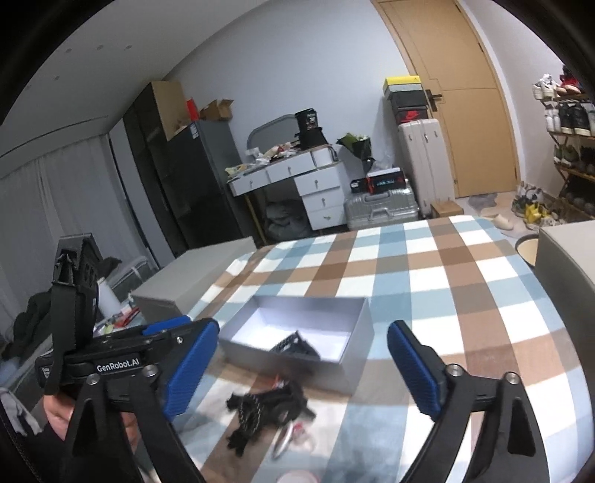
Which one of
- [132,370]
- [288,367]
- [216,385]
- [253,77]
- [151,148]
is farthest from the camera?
[151,148]

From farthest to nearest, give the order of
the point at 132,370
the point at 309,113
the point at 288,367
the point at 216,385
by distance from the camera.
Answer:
the point at 309,113
the point at 216,385
the point at 288,367
the point at 132,370

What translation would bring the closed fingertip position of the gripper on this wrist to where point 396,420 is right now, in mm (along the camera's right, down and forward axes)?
(86, 116, 34)

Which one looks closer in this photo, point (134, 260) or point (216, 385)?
point (216, 385)

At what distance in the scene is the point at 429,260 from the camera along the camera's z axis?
378mm

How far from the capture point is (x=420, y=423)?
14.9 cm

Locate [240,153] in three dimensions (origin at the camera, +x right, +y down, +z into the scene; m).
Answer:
(-0.672, -1.110, 2.192)

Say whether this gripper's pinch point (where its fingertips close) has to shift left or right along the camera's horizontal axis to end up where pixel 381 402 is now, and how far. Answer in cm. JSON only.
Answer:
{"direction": "right", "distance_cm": 7.7}

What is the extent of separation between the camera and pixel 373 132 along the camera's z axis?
5.660ft

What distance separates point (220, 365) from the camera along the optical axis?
31.1 cm

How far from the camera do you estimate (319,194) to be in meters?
1.721

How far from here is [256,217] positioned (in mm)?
2154

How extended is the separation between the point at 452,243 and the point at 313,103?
6.340 feet

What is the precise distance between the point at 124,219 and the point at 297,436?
11.872 ft

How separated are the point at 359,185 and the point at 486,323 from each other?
1401 millimetres

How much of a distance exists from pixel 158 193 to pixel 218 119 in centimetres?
113.8

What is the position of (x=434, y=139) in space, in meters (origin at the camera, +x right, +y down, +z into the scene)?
(0.868, -0.788, 1.186)

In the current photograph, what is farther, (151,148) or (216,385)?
(151,148)

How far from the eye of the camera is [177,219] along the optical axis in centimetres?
235.8

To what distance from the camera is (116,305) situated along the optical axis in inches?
37.23

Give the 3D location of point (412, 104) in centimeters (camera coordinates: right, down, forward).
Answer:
(76.7, -107.6, 121.0)

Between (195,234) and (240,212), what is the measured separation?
0.685 meters

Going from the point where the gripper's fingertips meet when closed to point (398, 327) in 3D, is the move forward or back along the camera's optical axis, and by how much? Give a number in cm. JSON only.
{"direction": "back", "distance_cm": 2.9}

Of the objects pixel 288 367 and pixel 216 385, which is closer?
pixel 288 367

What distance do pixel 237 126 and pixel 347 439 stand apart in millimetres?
2560

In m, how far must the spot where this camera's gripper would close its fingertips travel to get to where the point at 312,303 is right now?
0.169

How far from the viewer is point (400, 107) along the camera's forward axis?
1.255m
